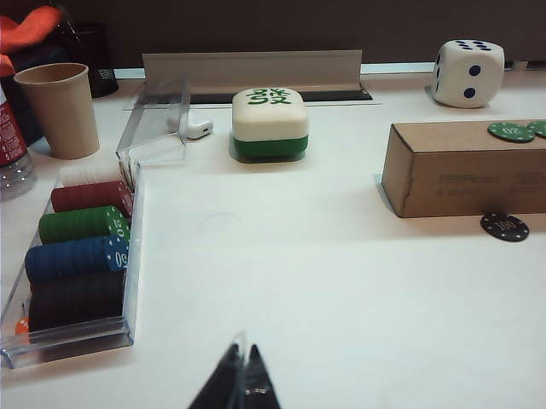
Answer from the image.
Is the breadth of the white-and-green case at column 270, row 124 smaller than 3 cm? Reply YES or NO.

NO.

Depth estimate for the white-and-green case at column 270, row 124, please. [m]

0.416

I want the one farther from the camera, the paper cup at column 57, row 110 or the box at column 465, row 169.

paper cup

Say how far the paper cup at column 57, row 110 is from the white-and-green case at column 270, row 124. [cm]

22.8

